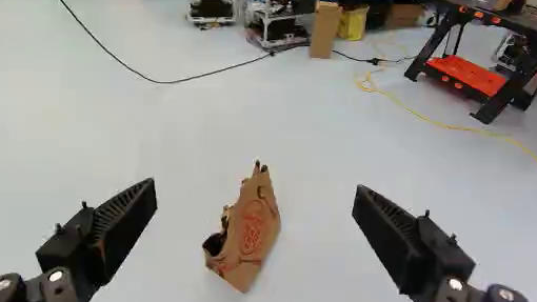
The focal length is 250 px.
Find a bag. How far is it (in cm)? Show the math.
Pixel: (246, 229)
Opposite edges: (221, 277), (272, 186)
Span in the image = √((272 - 221)² + (277 - 186)²) = 104 px
Actual span ≈ 33.1 cm
Distance = focal length · actual span / span in the image = 250 · 33.1 / 104 = 79.6 cm
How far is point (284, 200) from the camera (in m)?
1.154
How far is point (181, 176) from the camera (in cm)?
125.6
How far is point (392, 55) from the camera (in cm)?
237.3
